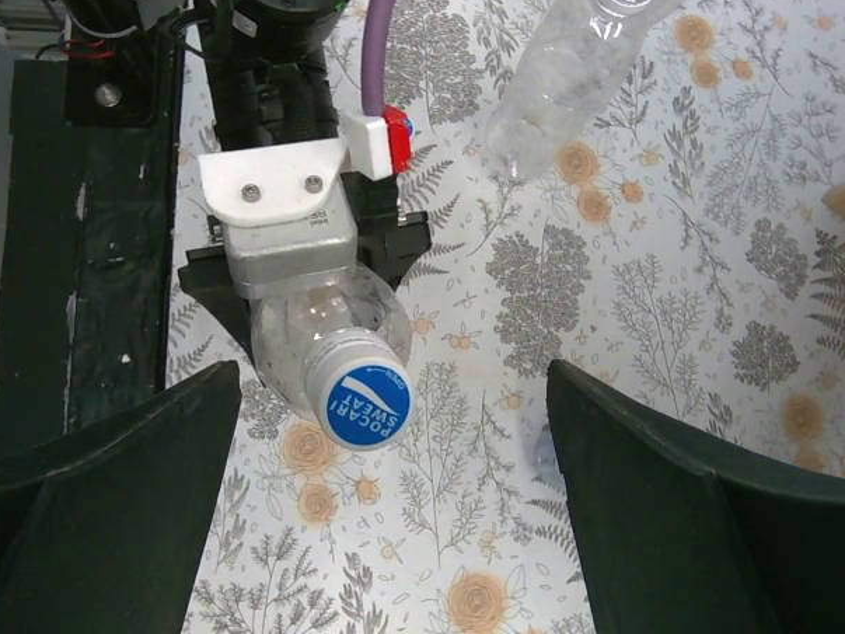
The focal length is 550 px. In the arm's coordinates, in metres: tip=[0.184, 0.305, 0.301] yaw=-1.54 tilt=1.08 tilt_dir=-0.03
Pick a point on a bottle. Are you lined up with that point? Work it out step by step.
Bottle: at (332, 345)
Going straight down, the gripper lands at: (389, 376)
Error right in the image ≈ -0.017 m
Error up in the image ≈ 0.010 m
Image right, in the arm's axes = (cos(yaw), sin(yaw)) = (cos(-1.54), sin(-1.54)) = (0.031, -1.000)
Image up, in the arm's axes = (-sin(yaw), cos(yaw)) = (1.000, 0.031)
Move = error right · image right + error up · image up = -0.017 · (0.031, -1.000) + 0.010 · (1.000, 0.031) = (0.009, 0.017) m
New position = tip + move = (0.184, 0.305) + (0.009, 0.017) = (0.193, 0.322) m
Distance to move = √(0.009² + 0.017²) = 0.019 m
Lined up (within 0.02 m)? 0.019 < 0.02, so yes
